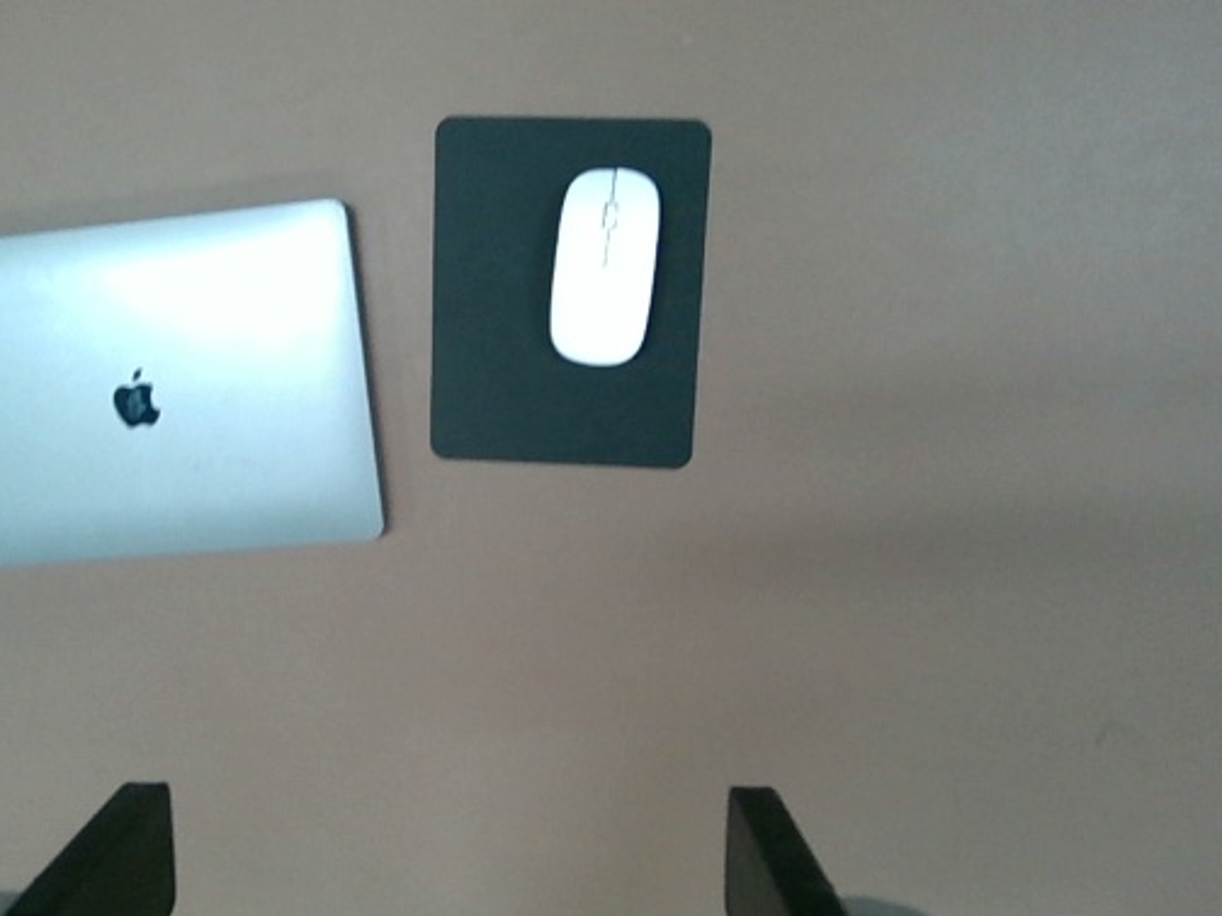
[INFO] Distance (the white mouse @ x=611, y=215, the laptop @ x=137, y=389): 0.32 m
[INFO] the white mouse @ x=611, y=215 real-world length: 0.12 m
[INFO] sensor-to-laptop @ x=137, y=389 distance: 0.60 m
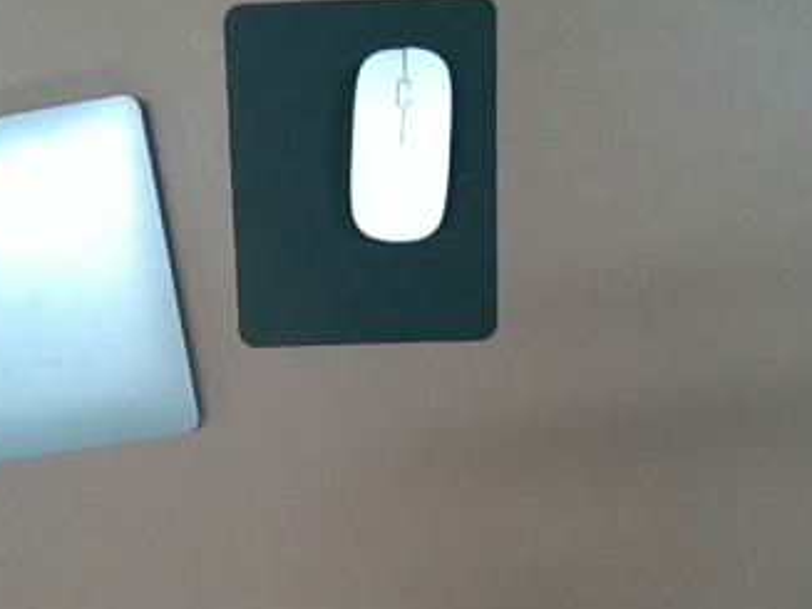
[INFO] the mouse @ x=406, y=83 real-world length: 0.11 m
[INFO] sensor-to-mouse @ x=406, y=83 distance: 0.57 m
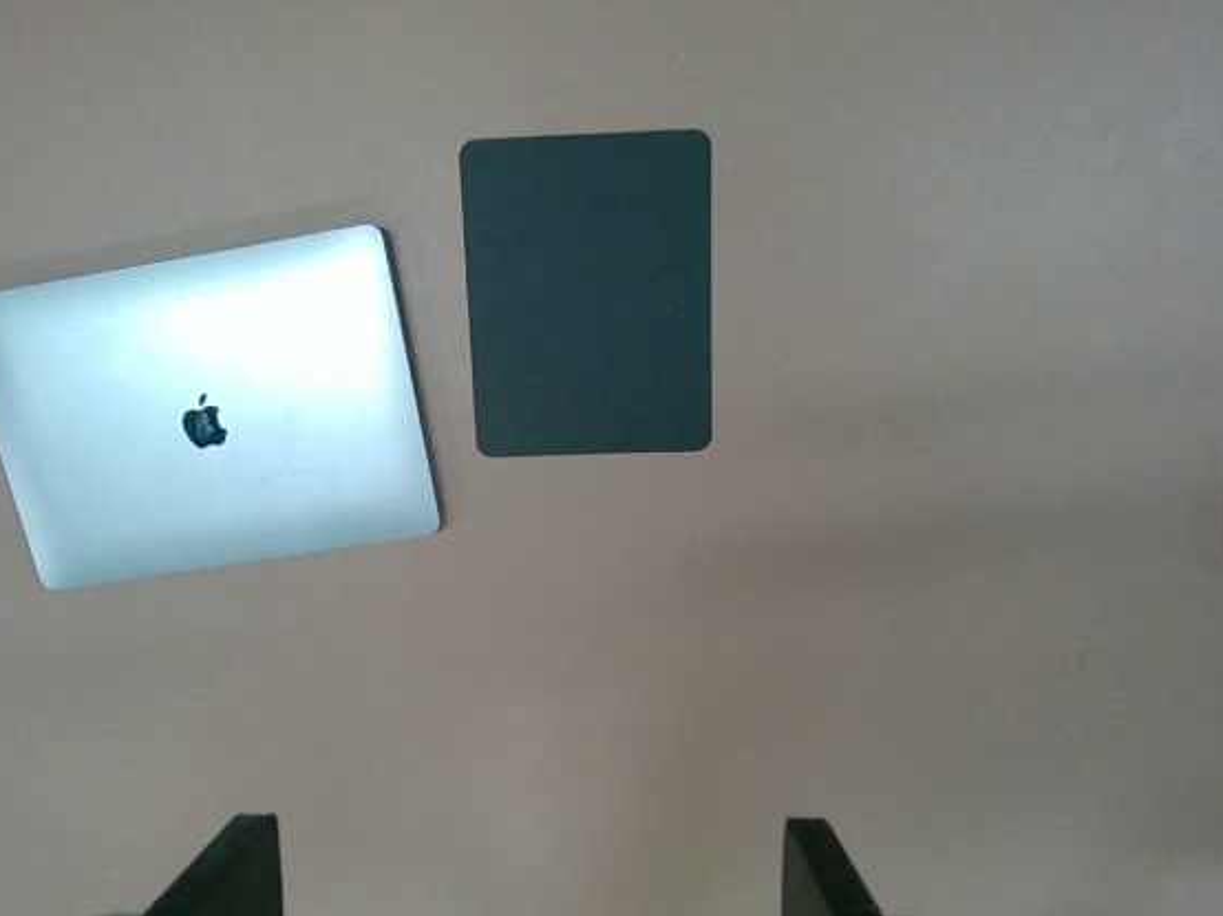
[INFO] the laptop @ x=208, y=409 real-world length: 0.30 m
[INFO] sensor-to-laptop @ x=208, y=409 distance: 0.59 m
